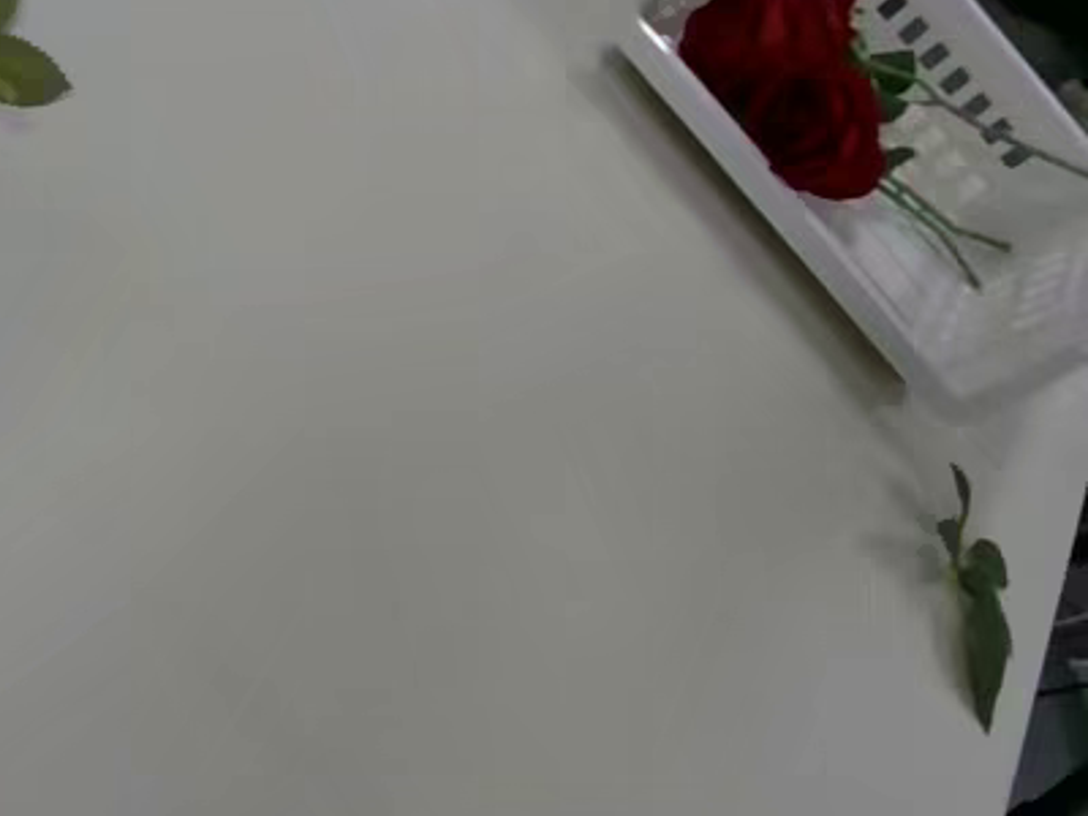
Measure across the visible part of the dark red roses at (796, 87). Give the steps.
Actual span ≈ 10.6 cm
Opposite edges: (705, 87), (871, 87)
Span in pixels = 871 − 705 = 166 px
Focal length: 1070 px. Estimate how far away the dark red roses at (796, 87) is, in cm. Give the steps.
Depth = focal length × actual span / span in pixels = 1070 × 10.6 / 166 = 68.3 cm
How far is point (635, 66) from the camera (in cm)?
70.7
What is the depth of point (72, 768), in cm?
34.4
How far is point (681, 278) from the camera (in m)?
0.632
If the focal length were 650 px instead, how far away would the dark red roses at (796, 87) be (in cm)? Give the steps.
Depth = focal length × actual span / span in pixels = 650 × 10.6 / 166 = 41.5 cm
